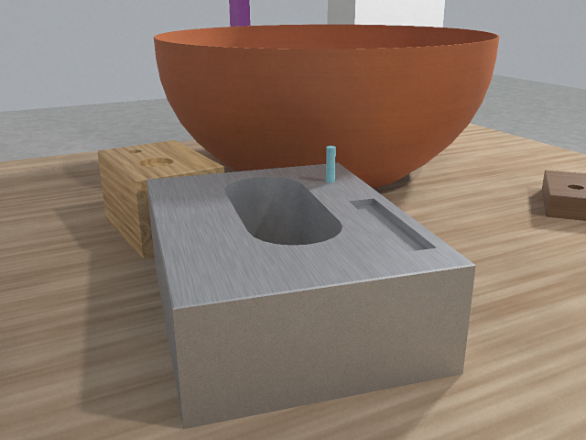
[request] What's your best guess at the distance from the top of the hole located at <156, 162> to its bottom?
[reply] 3mm
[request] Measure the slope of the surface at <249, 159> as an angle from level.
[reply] 49°
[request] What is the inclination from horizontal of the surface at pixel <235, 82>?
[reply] 83°
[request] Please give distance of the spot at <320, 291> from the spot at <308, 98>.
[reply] 172mm
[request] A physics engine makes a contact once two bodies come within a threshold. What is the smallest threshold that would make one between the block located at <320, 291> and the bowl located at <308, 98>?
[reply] 32mm
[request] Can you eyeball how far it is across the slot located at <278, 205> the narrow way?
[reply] 38mm
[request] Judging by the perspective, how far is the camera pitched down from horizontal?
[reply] 21°
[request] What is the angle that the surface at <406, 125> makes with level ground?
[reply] 67°
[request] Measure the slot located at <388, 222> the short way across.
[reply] 12mm
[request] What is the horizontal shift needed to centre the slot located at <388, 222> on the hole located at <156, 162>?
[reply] 149mm
